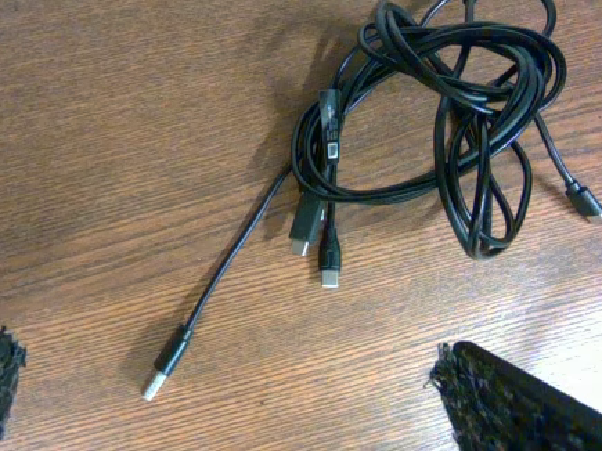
The small plug at (584, 201) lies to the gripper's right.
The forward offset of the small plug at (584, 201) from the gripper's fingertips along the gripper's axis is 0.134 m.
